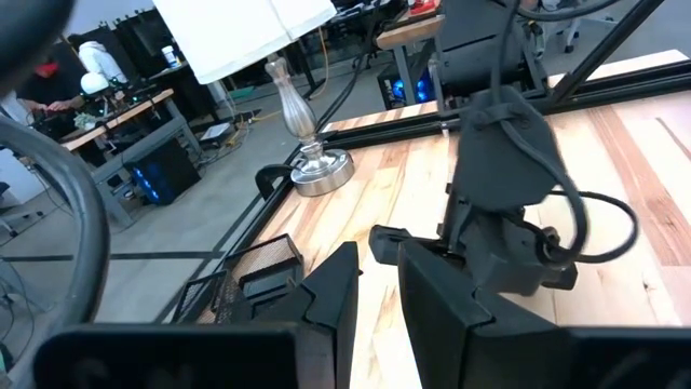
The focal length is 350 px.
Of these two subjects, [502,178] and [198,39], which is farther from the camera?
[198,39]

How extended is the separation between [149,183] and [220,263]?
2.930 m

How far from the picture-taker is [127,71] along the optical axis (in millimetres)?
3590

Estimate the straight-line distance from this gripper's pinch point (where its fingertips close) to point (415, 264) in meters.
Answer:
0.025

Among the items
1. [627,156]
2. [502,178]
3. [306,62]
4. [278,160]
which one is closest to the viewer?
[502,178]

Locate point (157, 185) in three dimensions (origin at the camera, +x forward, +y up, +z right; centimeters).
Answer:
(309.4, 11.2, -169.6)

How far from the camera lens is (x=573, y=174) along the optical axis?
0.477 m

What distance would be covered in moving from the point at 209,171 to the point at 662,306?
12.271ft

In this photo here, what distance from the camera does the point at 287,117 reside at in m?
0.643

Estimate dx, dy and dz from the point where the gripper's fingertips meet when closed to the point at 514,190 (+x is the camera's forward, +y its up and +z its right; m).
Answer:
(0.115, 0.024, 0.098)

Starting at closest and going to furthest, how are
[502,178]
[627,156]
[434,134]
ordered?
[502,178] → [627,156] → [434,134]

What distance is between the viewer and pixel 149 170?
3.035 meters

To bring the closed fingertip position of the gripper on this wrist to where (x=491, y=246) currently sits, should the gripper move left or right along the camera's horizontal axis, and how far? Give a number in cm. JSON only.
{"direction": "right", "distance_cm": 9.9}

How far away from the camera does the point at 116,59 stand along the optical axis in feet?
11.480

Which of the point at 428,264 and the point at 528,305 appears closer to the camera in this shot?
the point at 428,264

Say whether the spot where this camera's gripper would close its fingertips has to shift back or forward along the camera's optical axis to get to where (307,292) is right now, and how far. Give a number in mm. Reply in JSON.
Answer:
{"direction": "back", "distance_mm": 39}

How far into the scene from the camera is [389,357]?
0.348 m

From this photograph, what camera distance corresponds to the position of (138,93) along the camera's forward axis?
133.95 inches

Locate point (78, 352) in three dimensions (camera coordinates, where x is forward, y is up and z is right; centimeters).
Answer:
(3.5, -1.5, -2.7)

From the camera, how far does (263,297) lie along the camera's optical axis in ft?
1.386

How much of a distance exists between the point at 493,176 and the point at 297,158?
21.90 inches

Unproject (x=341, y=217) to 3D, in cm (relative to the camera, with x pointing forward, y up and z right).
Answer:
(58.5, -3.3, -1.0)

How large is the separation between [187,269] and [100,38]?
2.763 m

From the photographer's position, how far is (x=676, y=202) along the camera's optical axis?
0.384 metres

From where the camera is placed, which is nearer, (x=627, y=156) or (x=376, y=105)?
(x=627, y=156)

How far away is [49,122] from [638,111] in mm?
3884

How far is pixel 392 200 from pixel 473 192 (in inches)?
13.31
